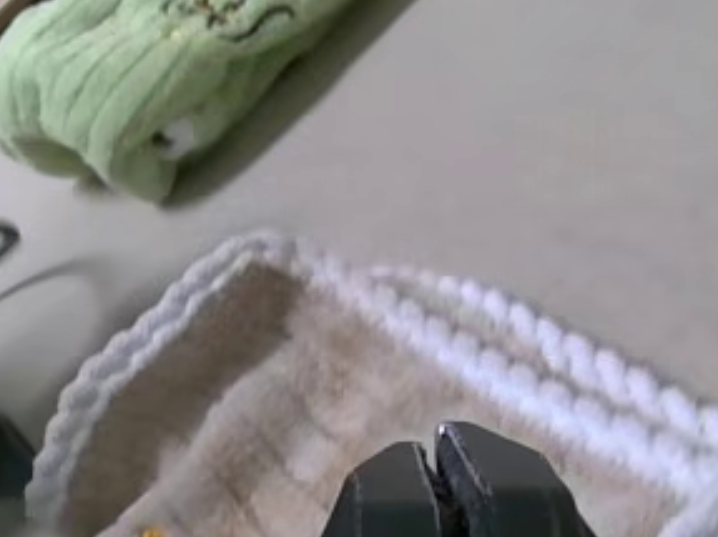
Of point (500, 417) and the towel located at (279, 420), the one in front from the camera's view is point (500, 417).
